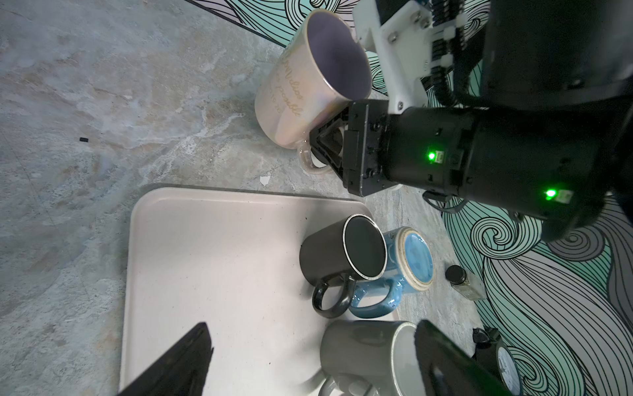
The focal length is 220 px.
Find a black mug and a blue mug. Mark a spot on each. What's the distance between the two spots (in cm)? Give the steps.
Black mug: pixel (344, 252), depth ≈ 26.6 cm
Blue mug: pixel (409, 274), depth ≈ 29.0 cm
Difference across the image ≈ 9.5 cm
Depth difference = 29.0 − 26.6 = 2.4 cm
Distance = √(difference across the image² + depth difference²) = √(9.5² + 2.4²) = 9.8 cm
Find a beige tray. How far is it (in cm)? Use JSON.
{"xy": [214, 270], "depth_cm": 26.1}
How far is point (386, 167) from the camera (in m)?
0.173
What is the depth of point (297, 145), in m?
0.271
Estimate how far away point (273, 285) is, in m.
0.296
